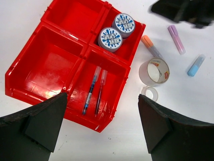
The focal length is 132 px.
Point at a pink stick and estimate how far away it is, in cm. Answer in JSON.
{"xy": [176, 39], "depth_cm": 48.8}
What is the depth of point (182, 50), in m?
0.489
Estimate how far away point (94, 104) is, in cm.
37.0
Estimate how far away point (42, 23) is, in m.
0.293
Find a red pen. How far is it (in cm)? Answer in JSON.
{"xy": [100, 91], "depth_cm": 37.7}
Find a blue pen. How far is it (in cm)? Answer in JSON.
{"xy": [91, 89], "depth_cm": 36.7}
